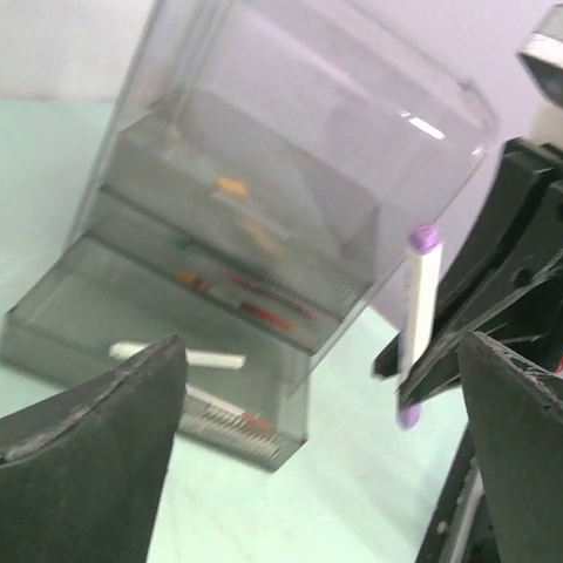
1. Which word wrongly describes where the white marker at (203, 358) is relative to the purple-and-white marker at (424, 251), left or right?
right
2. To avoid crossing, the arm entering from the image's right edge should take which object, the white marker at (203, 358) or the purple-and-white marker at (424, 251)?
the purple-and-white marker
